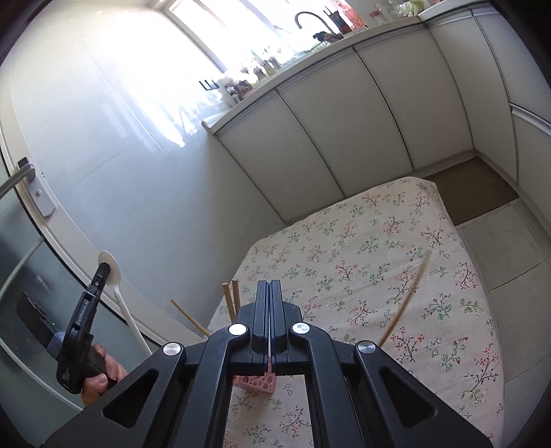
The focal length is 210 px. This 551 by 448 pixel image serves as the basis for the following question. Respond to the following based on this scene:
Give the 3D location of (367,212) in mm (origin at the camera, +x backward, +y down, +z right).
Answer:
(-495, -52, 251)

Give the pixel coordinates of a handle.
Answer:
[31,186]

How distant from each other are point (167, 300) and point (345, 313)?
517mm

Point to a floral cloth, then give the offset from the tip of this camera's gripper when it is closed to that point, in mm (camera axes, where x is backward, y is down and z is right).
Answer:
(379, 241), offset (-286, -18, 238)

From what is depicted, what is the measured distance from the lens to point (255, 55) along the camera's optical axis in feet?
3.696

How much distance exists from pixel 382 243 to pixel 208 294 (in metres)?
0.591

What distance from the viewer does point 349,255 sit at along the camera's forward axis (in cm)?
45.0

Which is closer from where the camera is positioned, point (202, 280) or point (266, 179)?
point (202, 280)

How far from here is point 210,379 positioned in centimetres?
5.5

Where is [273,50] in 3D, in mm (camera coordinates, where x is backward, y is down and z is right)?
(-1073, -1278, 33)

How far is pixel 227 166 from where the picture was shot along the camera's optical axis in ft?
3.348

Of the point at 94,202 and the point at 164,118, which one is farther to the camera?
the point at 164,118

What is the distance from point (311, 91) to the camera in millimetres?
751

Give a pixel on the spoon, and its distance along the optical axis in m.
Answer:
(115, 276), 0.238 m

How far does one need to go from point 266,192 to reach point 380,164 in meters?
0.633

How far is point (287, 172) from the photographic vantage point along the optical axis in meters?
1.055

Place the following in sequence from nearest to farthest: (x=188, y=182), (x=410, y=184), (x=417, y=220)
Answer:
(x=417, y=220) → (x=410, y=184) → (x=188, y=182)

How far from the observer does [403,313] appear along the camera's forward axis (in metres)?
0.269

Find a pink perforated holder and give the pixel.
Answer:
(257, 381)

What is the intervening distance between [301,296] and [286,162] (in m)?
0.752

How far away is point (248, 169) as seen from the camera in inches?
43.51
